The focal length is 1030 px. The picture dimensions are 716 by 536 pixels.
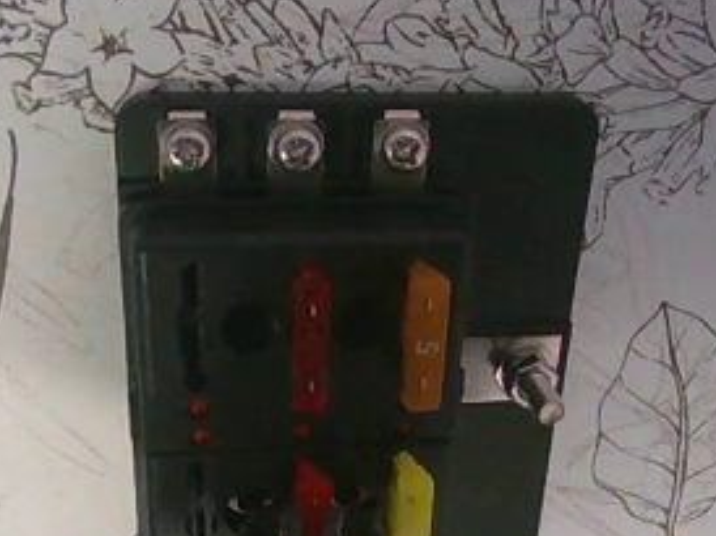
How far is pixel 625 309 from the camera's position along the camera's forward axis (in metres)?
0.174

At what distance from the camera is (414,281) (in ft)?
0.454

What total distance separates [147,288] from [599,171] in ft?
0.242

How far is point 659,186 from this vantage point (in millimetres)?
168

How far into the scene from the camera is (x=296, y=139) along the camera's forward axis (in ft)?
0.468

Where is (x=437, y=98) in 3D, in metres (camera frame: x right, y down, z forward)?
(0.011, -0.024, 0.151)

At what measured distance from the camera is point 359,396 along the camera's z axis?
5.69 inches

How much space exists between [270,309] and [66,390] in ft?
0.143

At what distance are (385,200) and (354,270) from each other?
0.013 m

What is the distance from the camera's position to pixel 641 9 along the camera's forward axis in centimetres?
15.7

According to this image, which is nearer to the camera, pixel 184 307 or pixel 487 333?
pixel 184 307

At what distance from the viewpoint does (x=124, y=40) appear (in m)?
0.145

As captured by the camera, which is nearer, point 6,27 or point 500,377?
point 6,27

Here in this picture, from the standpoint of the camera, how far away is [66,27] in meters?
0.143

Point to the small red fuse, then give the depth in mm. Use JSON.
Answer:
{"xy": [309, 485], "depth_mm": 143}

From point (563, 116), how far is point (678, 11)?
0.023 m

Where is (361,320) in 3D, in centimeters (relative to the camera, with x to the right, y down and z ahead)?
(0.0, 0.7, 14.2)

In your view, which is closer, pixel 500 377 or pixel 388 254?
pixel 388 254
